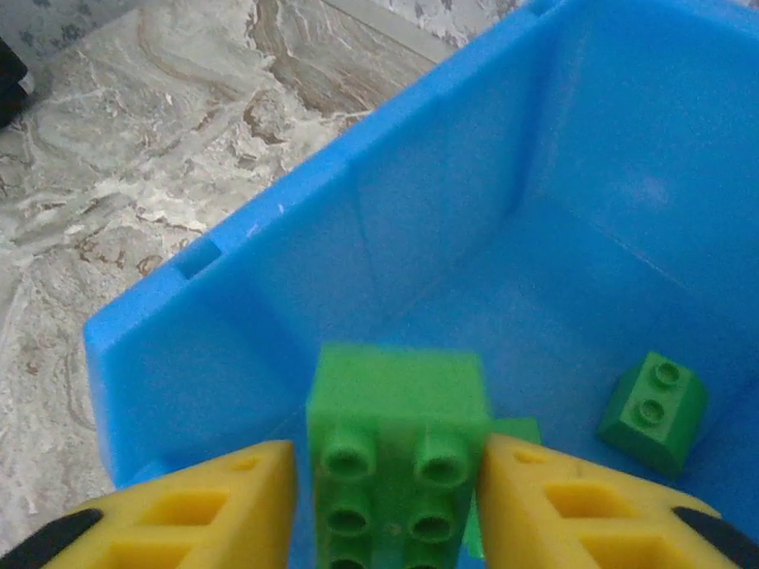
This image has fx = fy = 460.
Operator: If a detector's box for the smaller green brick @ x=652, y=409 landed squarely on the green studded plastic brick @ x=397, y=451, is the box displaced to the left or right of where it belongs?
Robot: Left.
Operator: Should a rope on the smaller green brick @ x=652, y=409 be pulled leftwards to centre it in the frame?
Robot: Yes.
